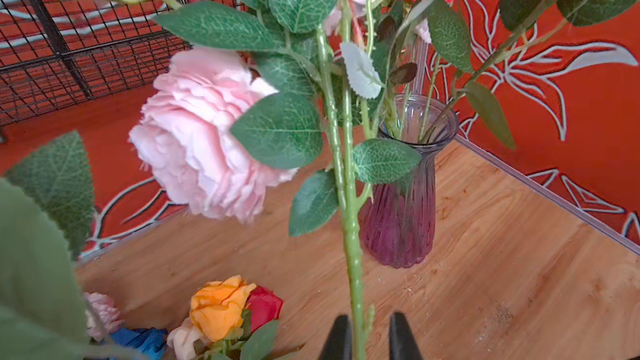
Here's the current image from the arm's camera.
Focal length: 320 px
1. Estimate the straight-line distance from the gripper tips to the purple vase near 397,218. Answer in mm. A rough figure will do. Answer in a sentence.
The Euclidean distance from the gripper fingertips to the purple vase near 397,218 is 324 mm.
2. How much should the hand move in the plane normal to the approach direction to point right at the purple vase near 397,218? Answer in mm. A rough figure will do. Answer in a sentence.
Aligning the claw with the purple vase near 397,218 in the tool frame takes 42 mm right and 175 mm down.
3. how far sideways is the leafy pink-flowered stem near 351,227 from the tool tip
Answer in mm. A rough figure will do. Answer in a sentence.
I need to move sideways to line up with the leafy pink-flowered stem near 351,227, and the move is 6 mm left.
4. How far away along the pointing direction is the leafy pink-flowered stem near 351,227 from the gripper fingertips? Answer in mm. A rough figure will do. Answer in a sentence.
Moving straight along its axis, the tool tip reaches the level of the leafy pink-flowered stem near 351,227 after 52 mm.
